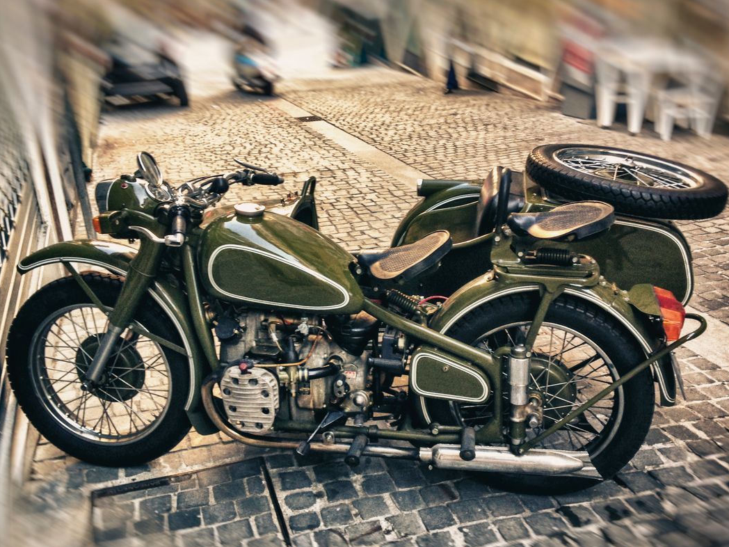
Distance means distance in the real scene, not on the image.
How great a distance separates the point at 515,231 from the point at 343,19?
2178 mm

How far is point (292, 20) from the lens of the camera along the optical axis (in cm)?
75

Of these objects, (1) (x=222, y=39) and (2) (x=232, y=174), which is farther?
(2) (x=232, y=174)

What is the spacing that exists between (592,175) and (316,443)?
5.83 ft

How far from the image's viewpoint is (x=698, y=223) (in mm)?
6568

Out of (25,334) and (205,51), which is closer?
(205,51)

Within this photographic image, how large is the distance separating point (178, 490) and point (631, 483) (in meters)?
2.01

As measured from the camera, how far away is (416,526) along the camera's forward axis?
2.93 m

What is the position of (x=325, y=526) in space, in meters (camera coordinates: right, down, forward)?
(-0.16, 1.04, 2.93)

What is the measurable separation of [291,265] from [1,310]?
1689mm

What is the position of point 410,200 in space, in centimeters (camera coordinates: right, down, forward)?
(46, -72, 717)

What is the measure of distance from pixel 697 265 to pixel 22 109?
225 inches

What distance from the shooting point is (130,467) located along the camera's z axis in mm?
3224

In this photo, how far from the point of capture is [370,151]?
8.85 m

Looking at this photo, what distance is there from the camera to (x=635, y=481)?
3211mm

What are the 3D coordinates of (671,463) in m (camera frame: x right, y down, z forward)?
(1.43, 0.89, 3.32)

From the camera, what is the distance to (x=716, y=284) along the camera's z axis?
17.3 feet

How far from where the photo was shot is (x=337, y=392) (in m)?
3.02

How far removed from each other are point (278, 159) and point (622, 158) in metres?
5.15

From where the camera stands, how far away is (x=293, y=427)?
10.1ft

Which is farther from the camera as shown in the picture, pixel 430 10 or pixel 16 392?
pixel 16 392
